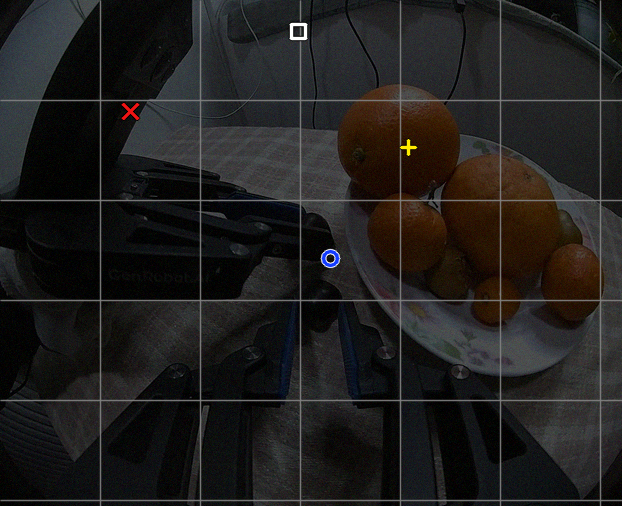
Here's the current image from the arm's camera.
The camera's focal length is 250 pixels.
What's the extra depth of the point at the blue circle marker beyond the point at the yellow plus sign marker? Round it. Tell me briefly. Around 0.06 meters, I think.
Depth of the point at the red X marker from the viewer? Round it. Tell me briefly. Close to 0.07 meters.
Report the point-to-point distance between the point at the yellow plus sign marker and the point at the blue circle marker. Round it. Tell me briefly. I'd say 0.08 meters.
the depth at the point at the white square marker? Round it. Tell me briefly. I'd say 0.30 meters.
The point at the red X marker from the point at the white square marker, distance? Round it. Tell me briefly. Looks like 0.40 meters.
